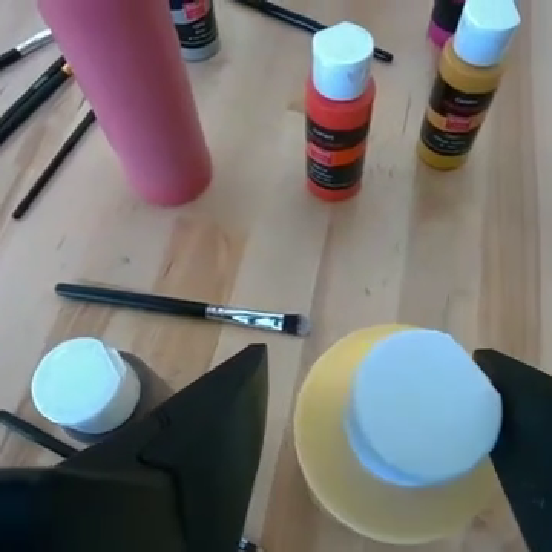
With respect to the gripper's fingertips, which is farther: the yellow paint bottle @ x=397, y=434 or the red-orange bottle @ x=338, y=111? the red-orange bottle
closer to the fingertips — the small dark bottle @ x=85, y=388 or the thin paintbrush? the small dark bottle
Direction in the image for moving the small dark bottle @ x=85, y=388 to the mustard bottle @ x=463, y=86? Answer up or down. up
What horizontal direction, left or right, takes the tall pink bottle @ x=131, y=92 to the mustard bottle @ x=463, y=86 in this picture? right
